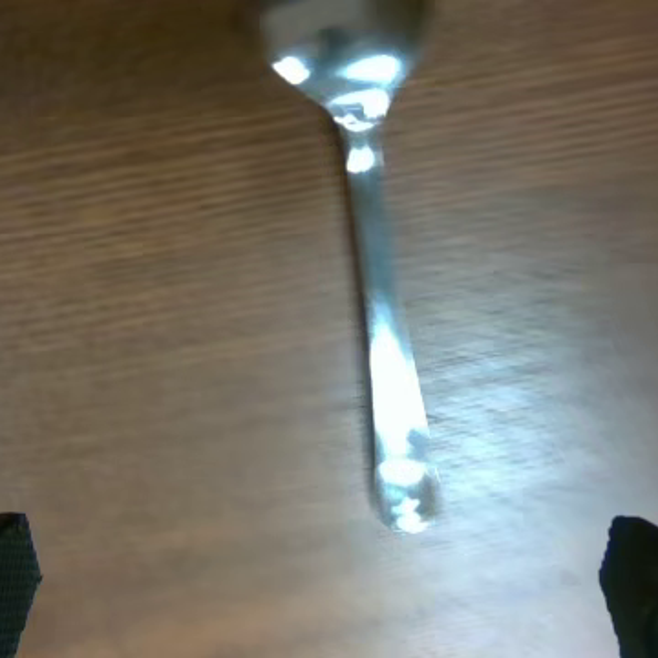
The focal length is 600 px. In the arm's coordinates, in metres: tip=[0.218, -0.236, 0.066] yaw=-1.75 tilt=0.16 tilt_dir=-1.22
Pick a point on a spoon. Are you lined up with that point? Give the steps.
Spoon: at (340, 42)
Going straight down, the gripper lands at: (276, 363)
Error right in the picture ~ 0.015 m
Error up in the picture ~ 0.079 m
Picture right, in the arm's axes = (cos(yaw), sin(yaw)) = (cos(-1.75), sin(-1.75)) = (-0.178, -0.984)
Picture up, in the arm's axes = (-sin(yaw), cos(yaw)) = (0.984, -0.178)
Move = error right * picture right + error up * picture up = 0.015 * (-0.178, -0.984) + 0.079 * (0.984, -0.178) = (0.075, -0.029) m
Goal = tip + move = (0.218, -0.236) + (0.075, -0.029) = (0.293, -0.265) m
Length of the move = sqrt(0.075**2 + (-0.029)**2) = 0.080 m
Lined up (within 0.02 m)? 0.080 >= 0.02, so no
